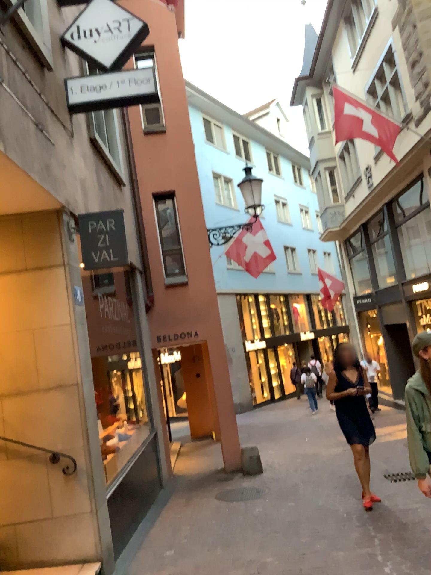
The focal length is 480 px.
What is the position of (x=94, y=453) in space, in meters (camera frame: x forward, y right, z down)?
(3.89, -0.97, 1.39)

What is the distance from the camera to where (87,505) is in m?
3.82

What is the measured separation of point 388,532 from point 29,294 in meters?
3.64

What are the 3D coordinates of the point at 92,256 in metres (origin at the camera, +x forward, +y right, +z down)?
(4.23, -1.08, -0.22)

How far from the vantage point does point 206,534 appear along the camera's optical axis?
463cm

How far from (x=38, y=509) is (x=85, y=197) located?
2.66 m

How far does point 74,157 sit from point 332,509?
421 centimetres

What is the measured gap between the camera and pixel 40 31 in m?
3.95

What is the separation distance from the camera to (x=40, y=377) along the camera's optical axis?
395 centimetres

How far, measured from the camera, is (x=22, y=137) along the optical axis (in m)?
3.23

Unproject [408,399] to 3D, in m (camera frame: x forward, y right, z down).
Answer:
(3.05, 1.23, 0.75)

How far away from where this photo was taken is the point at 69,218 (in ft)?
13.7

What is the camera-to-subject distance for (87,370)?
408 cm

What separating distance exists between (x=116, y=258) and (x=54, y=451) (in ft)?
5.45

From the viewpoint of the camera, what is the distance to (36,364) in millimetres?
3965

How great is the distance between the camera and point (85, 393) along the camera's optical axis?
3.95 meters
